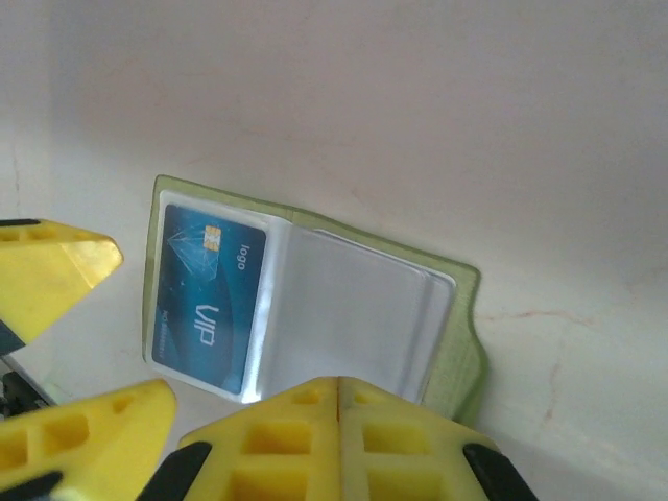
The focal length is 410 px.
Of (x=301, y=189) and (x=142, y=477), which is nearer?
(x=142, y=477)

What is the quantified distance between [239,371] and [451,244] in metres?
0.120

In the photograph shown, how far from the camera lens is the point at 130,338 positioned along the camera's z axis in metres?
0.292

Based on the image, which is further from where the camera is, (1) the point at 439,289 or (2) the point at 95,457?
(1) the point at 439,289

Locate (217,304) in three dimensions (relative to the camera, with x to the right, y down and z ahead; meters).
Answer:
(-0.055, 0.026, 0.198)

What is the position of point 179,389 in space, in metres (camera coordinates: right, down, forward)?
(-0.099, 0.090, 0.265)

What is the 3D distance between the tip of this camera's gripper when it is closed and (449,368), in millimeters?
74

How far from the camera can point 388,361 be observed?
0.543 ft

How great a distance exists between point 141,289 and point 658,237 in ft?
0.901

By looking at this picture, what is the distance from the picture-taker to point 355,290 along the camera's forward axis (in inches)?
6.75

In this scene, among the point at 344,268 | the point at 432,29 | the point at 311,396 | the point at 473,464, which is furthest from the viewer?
the point at 344,268

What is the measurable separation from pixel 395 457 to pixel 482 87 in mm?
122

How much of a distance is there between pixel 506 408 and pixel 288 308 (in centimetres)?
9.7

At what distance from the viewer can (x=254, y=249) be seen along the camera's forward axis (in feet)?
0.610

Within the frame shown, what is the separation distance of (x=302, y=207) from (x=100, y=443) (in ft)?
0.387

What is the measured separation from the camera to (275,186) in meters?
0.196

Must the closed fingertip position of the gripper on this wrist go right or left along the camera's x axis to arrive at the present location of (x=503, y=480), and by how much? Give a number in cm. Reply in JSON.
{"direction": "right", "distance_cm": 2.2}

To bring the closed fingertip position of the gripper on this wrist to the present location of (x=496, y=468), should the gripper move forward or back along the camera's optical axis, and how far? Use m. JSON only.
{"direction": "back", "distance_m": 0.036}

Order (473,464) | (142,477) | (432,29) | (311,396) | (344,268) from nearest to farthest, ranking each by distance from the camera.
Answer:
(473,464)
(311,396)
(142,477)
(432,29)
(344,268)

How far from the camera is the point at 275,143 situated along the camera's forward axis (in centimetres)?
19.3

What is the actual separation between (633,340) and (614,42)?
87 mm

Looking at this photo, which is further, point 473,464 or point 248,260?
point 248,260

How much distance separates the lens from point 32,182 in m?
0.361

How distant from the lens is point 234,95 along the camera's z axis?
0.672 ft

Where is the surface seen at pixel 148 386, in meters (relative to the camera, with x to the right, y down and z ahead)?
(-0.055, 0.041, 0.122)

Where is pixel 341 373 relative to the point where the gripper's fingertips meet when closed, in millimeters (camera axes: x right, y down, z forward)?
(3, 19, 83)

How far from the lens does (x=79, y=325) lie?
0.340 meters
